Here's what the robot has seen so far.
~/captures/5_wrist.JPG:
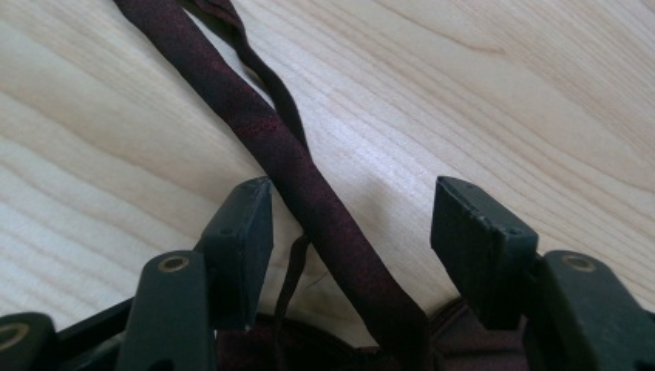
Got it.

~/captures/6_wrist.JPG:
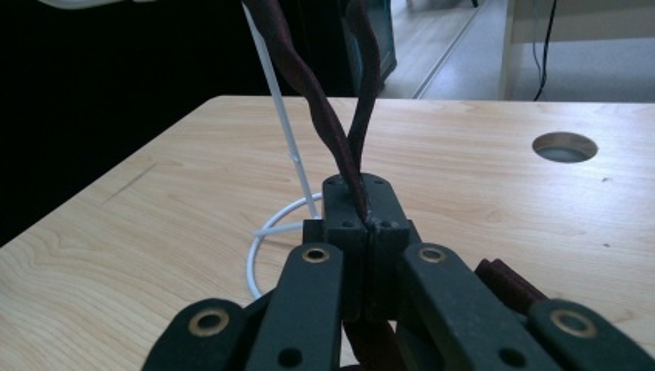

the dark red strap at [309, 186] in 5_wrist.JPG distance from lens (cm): 10
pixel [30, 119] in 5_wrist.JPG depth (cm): 11
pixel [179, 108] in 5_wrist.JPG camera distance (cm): 11
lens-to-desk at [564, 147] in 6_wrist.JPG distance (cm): 30
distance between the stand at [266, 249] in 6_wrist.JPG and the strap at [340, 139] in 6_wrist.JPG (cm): 22
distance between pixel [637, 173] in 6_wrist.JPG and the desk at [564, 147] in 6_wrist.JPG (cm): 6
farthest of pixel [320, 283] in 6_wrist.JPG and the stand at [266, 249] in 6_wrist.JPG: stand at [266, 249] in 6_wrist.JPG
